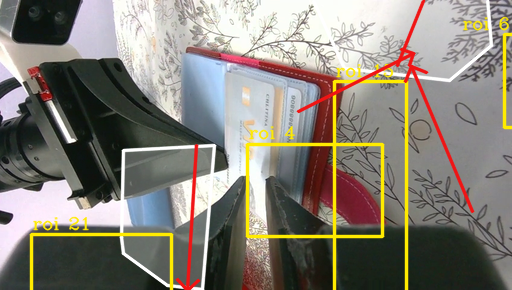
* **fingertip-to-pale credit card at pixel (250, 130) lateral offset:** 0.4 centimeters left
